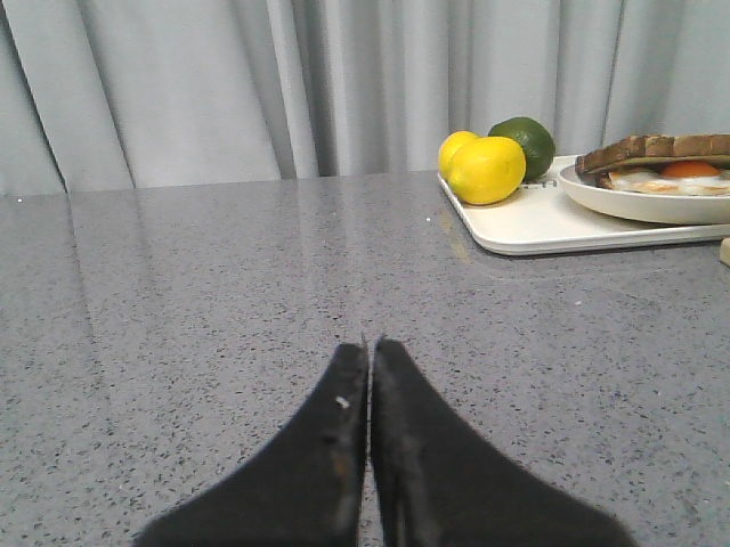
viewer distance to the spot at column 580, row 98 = 68.0cm
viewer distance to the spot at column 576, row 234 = 45.0cm
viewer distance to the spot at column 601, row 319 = 32.3cm
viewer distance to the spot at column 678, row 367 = 27.3cm
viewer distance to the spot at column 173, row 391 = 29.0cm
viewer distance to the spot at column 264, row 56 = 68.6cm
